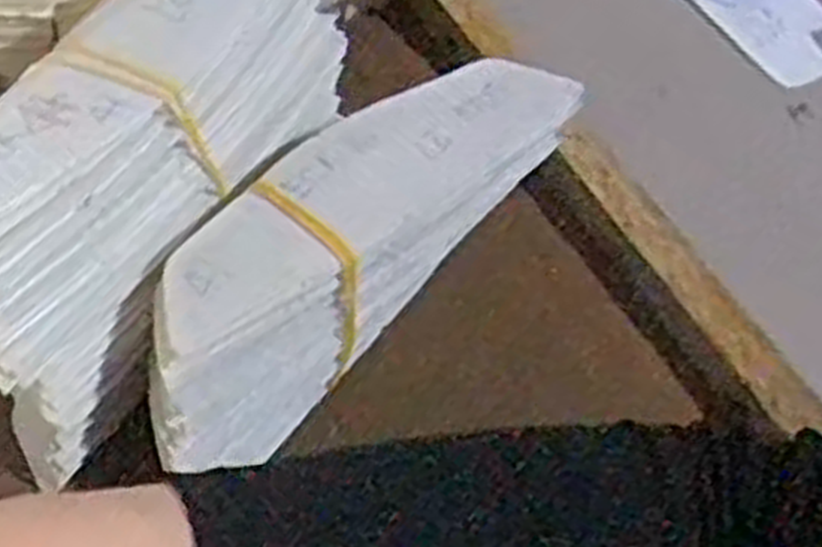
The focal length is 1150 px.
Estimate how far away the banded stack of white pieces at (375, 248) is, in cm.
43.2
